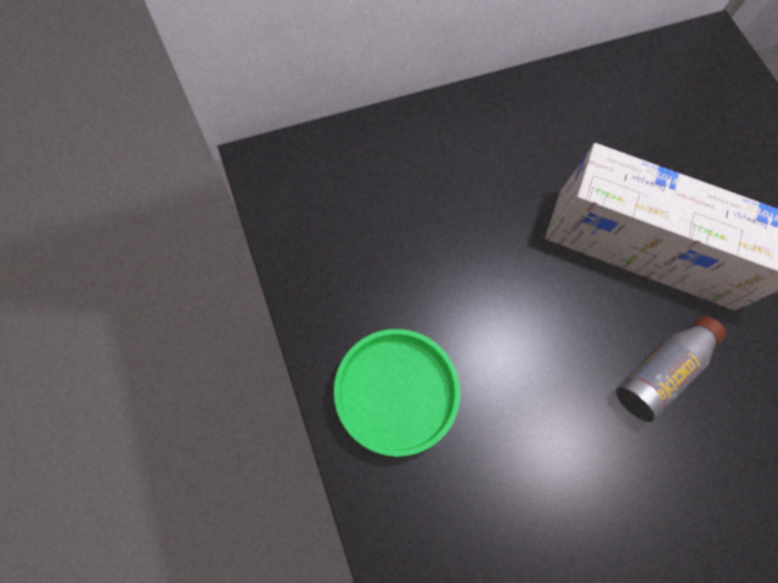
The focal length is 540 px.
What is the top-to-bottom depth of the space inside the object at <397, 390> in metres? 0.019
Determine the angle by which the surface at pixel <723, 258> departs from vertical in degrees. 1
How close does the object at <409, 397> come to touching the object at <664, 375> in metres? 0.159
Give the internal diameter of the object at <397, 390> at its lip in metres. 0.111
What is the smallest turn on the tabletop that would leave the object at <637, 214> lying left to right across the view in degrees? 22
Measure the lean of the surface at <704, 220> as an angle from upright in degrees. 90
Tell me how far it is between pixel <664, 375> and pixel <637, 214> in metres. 0.157
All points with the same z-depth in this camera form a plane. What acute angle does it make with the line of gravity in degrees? 70
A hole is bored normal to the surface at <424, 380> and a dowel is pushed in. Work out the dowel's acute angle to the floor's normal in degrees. 0
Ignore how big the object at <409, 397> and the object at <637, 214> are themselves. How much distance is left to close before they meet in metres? 0.183
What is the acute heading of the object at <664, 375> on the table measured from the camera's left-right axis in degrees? 40
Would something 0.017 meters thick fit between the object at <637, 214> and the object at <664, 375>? Yes
